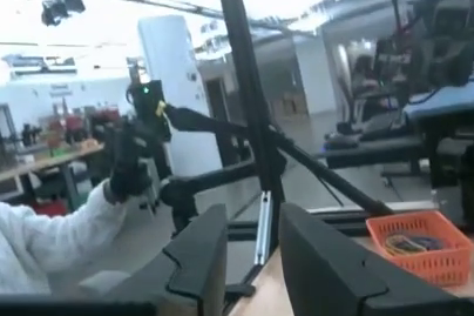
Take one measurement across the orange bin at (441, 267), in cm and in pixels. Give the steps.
Real size ≈ 16.7 cm
Edges: (377, 217), (471, 266)
Apparent size = √((471 − 377)² + (266 − 217)²) = 106 px
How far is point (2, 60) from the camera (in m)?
4.199
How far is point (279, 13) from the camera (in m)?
4.417
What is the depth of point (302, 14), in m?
4.340
